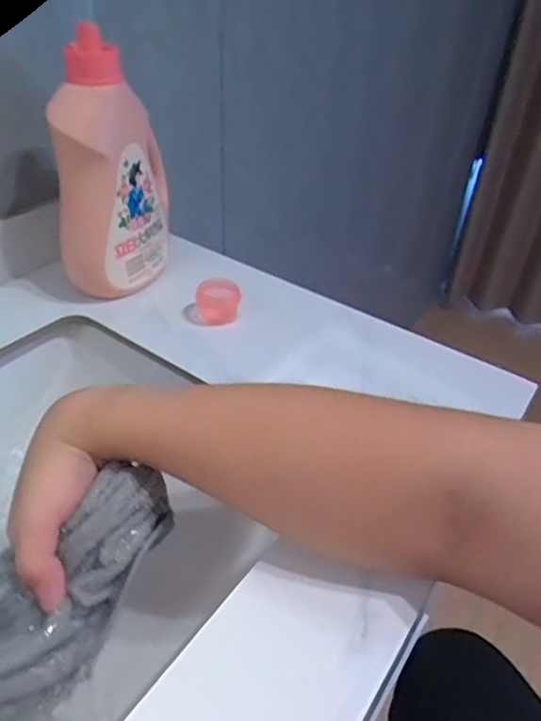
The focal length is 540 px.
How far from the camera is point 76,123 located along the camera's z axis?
44.4 centimetres

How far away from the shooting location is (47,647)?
0.322 meters

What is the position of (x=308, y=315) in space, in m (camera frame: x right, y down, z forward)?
(0.038, -0.044, 0.535)

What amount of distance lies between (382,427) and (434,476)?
0.036 metres

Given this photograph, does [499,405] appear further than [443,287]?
No

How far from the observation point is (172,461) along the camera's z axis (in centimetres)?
33.3

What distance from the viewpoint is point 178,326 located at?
0.512m

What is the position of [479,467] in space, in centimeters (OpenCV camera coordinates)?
(10.6, 5.4, 27.6)

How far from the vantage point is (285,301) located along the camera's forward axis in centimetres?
54.4

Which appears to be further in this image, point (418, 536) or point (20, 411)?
point (20, 411)

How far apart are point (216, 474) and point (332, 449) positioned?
7.4 cm

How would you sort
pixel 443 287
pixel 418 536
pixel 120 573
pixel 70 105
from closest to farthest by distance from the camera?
pixel 418 536 → pixel 120 573 → pixel 70 105 → pixel 443 287

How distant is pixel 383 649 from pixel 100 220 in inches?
15.89

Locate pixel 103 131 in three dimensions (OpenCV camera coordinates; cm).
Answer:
(-14.1, -19.3, 45.8)

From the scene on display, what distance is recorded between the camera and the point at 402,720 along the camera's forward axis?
62.1 cm

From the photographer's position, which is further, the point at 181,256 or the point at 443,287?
the point at 443,287

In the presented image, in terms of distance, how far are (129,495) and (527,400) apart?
35.2 cm

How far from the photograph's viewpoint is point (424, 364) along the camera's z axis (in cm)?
51.5

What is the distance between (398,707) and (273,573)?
17.63 inches

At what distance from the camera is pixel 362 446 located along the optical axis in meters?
0.288

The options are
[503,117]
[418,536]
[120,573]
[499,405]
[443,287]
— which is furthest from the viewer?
[443,287]

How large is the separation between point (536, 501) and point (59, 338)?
1.443ft

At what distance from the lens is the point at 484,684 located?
62.8 centimetres
